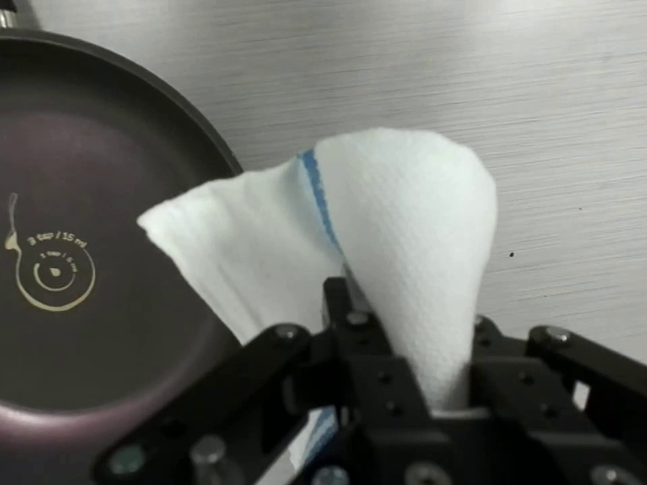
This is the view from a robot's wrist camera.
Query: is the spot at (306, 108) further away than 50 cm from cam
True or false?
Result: False.
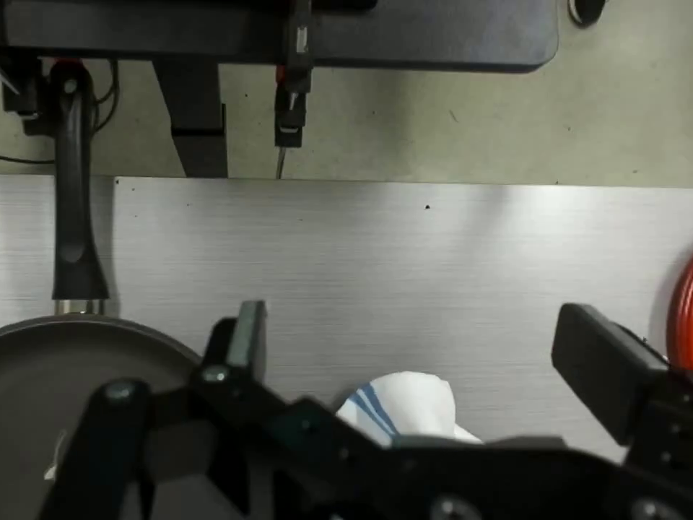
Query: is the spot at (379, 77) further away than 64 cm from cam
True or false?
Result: True.
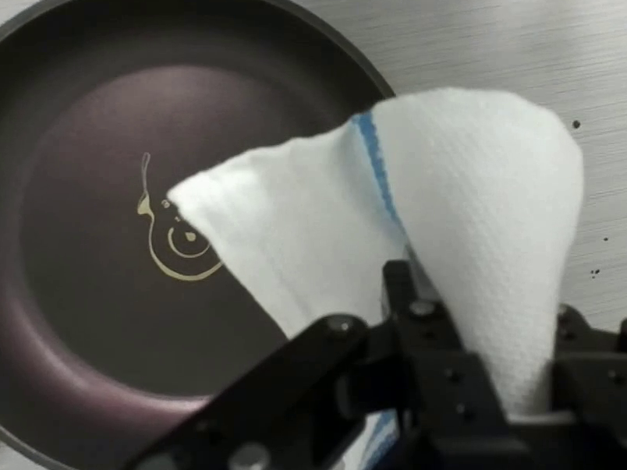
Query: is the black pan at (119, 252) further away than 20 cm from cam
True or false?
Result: True.
